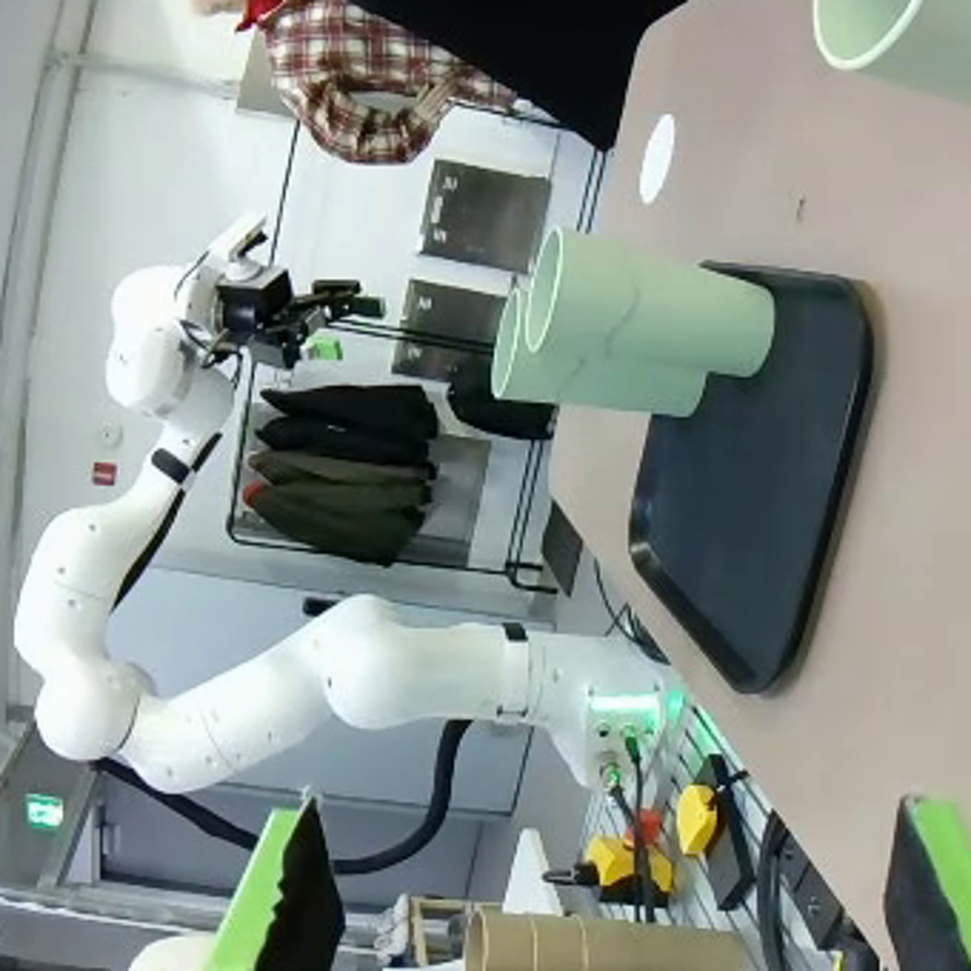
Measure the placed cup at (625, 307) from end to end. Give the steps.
True size ≈ 17.1 cm
Opposite edges: (531, 289), (771, 337)
Apparent size = √((771 - 531)² + (337 - 289)²) = 245 px
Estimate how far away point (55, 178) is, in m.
3.873
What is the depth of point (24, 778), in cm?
461.9
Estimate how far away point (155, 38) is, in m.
3.779
